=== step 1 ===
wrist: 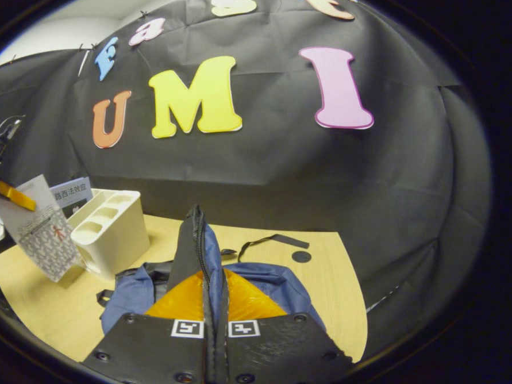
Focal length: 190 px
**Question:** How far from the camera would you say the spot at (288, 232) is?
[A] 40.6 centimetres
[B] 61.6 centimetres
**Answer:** B

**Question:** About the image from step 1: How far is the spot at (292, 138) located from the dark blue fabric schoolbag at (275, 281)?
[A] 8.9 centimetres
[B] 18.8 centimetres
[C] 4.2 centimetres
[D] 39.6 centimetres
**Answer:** D

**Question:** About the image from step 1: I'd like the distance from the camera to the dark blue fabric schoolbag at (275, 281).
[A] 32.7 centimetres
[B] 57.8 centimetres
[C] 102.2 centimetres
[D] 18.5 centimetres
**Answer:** A

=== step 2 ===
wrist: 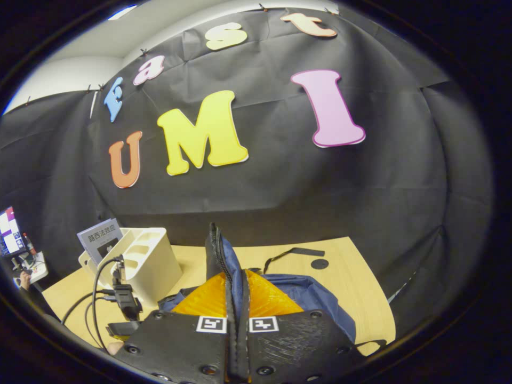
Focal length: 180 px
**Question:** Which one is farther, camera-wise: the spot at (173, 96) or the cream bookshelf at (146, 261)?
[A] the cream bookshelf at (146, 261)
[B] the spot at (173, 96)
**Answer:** B

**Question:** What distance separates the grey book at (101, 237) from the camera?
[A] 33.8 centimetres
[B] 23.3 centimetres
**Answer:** A

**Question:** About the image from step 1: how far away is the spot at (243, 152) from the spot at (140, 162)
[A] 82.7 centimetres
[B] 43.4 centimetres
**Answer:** B

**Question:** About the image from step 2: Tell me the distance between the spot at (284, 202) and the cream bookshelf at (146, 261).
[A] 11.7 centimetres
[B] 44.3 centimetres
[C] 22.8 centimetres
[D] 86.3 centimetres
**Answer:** B

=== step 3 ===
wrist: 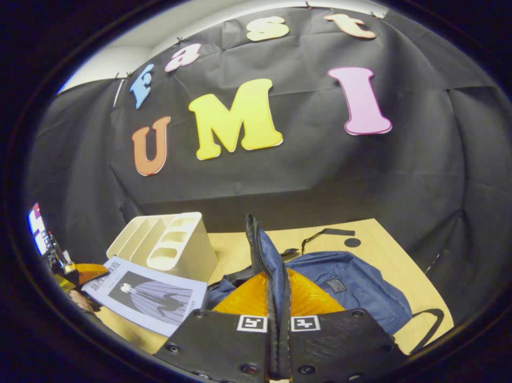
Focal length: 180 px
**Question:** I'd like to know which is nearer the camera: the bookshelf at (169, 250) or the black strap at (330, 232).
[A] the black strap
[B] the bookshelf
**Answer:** B

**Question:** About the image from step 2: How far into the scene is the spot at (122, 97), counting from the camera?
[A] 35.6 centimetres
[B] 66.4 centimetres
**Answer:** B

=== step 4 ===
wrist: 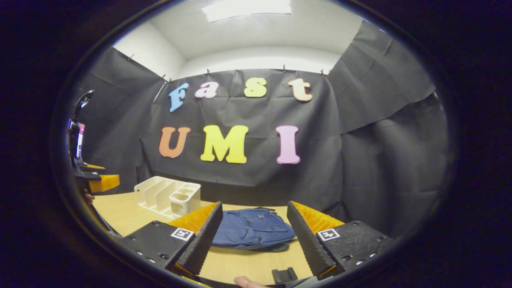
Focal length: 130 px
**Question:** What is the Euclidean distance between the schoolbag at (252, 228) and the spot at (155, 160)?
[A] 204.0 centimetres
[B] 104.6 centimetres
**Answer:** B

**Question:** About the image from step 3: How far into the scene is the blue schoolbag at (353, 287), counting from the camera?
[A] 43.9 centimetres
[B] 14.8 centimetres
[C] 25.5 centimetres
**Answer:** C

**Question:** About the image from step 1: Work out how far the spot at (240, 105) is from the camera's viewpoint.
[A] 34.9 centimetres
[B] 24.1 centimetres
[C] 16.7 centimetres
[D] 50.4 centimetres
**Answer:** D

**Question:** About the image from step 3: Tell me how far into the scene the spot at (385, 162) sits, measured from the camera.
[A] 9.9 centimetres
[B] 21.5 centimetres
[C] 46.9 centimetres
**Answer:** C

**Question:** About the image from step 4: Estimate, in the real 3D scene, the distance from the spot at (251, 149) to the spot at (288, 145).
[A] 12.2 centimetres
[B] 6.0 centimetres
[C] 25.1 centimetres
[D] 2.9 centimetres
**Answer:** C

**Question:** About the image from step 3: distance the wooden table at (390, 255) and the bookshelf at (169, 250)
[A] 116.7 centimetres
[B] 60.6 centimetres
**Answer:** B

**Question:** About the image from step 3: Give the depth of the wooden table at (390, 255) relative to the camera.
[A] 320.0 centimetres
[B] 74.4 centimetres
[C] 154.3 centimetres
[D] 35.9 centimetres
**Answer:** D

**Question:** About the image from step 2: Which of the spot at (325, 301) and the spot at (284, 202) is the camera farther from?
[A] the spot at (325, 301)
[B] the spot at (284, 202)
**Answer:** B

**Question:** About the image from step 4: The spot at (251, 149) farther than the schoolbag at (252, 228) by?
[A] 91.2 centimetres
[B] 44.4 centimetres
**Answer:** B

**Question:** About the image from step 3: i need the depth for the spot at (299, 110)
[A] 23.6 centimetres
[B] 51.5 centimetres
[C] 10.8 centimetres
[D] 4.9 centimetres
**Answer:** B

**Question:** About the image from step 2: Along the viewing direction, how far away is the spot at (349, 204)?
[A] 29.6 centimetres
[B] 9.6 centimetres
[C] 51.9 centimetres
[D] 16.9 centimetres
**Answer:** C

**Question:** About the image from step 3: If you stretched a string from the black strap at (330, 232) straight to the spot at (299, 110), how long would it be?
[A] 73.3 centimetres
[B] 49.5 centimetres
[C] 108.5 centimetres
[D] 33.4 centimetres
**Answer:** B

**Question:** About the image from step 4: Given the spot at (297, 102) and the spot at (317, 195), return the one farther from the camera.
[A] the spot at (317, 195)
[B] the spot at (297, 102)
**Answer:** B

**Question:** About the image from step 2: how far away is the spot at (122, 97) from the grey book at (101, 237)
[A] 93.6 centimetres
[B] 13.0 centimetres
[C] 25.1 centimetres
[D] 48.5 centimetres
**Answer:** A

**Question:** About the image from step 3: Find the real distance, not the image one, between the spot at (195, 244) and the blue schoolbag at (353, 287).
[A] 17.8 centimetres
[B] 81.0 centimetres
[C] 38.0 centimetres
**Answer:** C

